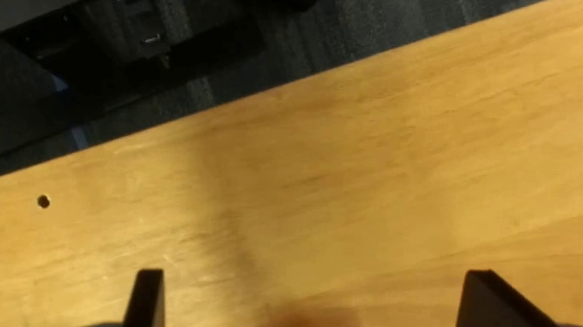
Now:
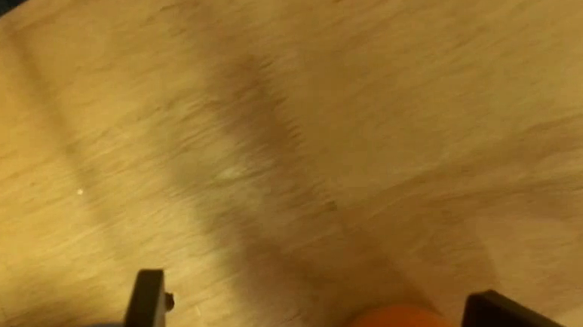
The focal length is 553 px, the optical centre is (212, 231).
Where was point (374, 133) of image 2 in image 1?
[296, 266]
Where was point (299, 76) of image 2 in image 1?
[257, 226]
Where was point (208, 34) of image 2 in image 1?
[204, 192]
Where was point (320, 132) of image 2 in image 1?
[265, 261]
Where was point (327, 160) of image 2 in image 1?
[267, 278]
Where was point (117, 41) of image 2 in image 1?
[144, 186]
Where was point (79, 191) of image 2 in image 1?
[104, 277]
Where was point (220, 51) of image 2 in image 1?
[210, 204]
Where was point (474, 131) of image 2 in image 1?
[350, 273]
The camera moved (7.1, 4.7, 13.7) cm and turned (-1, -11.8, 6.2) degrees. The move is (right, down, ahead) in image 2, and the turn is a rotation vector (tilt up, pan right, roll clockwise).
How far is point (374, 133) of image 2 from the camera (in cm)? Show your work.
Same point in image 1: (296, 266)
Lens distortion: small
Without the rotation = (296, 266) rotated by (1, 11.8, -6.2) degrees = (421, 242)
Parallax in y = 242 - 133 = 109 px
Pixels from centre = 242 - 231 = 11 px
Depth = (focal length * move down - pixels from centre * move ahead) / parallax = (553 * 4.7 - 11 * 13.7) / 109 = (2599.1 - 150.7) / 109 = 2448.4 / 109 = 22.5 cm
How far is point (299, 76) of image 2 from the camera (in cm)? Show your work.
Same point in image 1: (257, 226)
Lens distortion: small
Without the rotation = (257, 226) rotated by (1, 11.8, -6.2) degrees = (374, 205)
Parallax in y = 205 - 76 = 129 px
Pixels from centre = 205 - 231 = -26 px
Depth = (focal length * move down - pixels from centre * move ahead) / parallax = (553 * 4.7 - (-26) * 13.7) / 129 = (2599.1 - (-356.2)) / 129 = 2955.3 / 129 = 22.9 cm
